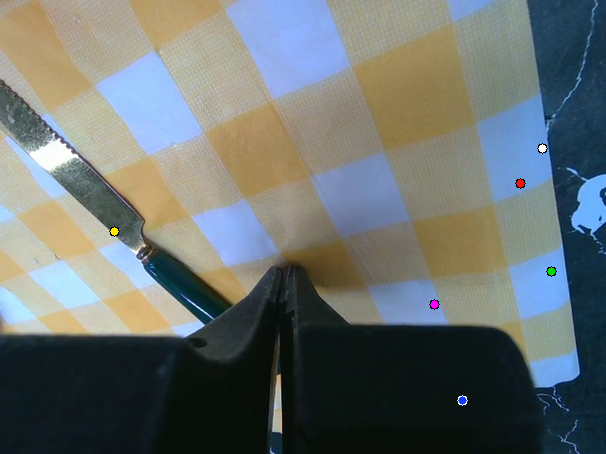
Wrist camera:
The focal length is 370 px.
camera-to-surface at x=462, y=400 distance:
3 cm
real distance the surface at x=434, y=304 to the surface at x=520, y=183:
6 cm
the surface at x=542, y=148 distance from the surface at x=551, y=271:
5 cm
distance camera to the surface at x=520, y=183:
11 cm
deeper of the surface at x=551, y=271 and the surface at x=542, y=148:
The surface at x=551, y=271
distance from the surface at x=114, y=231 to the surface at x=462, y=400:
15 cm
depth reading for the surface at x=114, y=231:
15 cm
